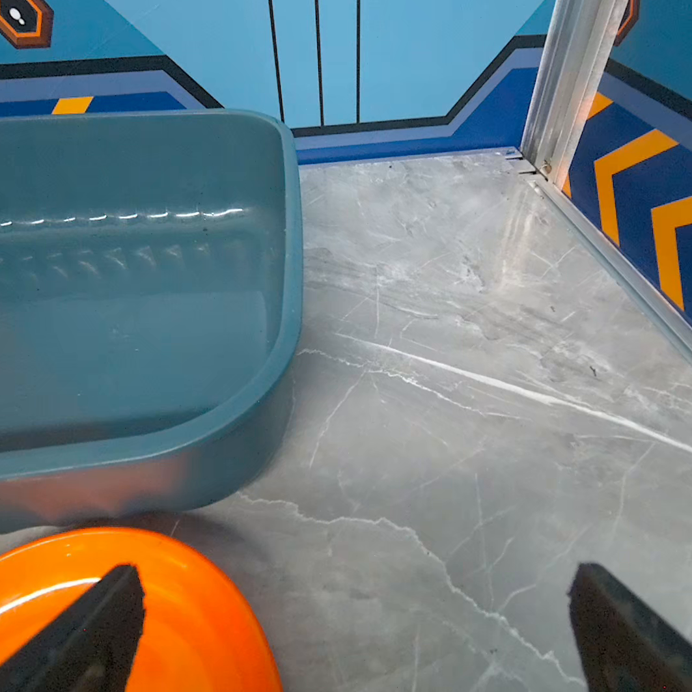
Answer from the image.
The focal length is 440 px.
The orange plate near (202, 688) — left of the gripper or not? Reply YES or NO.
YES
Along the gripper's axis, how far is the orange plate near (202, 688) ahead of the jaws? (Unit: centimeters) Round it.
2 cm in the pointing direction.
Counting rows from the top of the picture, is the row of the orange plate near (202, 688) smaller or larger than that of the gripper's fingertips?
The row number is larger for the orange plate near (202, 688).
